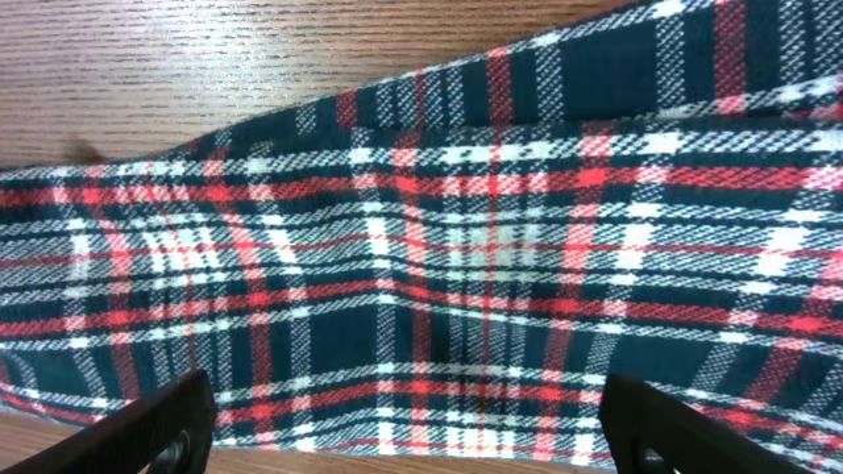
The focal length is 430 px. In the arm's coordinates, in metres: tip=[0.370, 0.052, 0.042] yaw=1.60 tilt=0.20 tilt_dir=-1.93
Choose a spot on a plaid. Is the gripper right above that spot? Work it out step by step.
Plaid: pixel (534, 219)
Where the gripper would land: (445, 292)
Offset right in the picture ≈ 0.025 m
Offset up in the picture ≈ 0.028 m
Picture right, in the arm's axes = (cos(yaw), sin(yaw)) = (cos(1.60), sin(1.60)) = (-0.029, 1.000)
Picture up, in the arm's axes = (-sin(yaw), cos(yaw)) = (-1.000, -0.029)
Move = offset right * picture right + offset up * picture up = 0.025 * (-0.029, 1.000) + 0.028 * (-1.000, -0.029) = (-0.029, 0.024) m
Target = tip + move = (0.370, 0.052) + (-0.029, 0.024) = (0.341, 0.076) m
Distance to move = sqrt((-0.029)^2 + 0.024^2) = 0.038 m
Lined up (within 0.02 m)? 0.038 >= 0.02, so no
